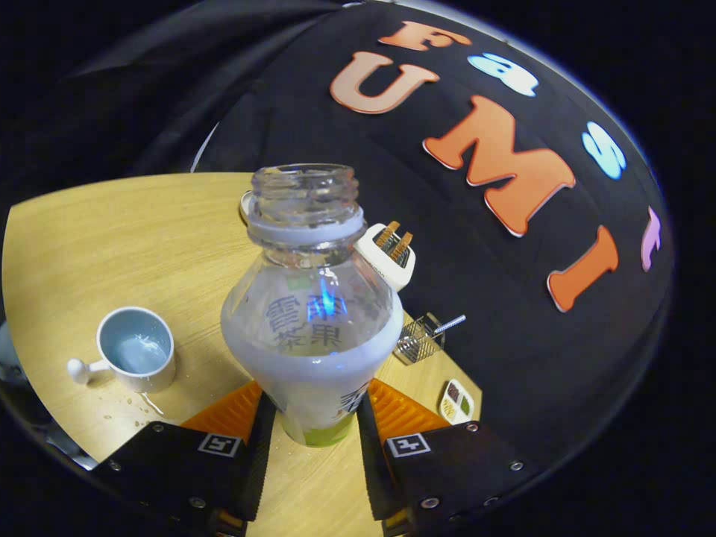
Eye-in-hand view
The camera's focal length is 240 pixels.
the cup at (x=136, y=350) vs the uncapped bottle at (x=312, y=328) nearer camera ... uncapped bottle
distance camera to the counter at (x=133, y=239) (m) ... 0.255
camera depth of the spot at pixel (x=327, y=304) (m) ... 0.068
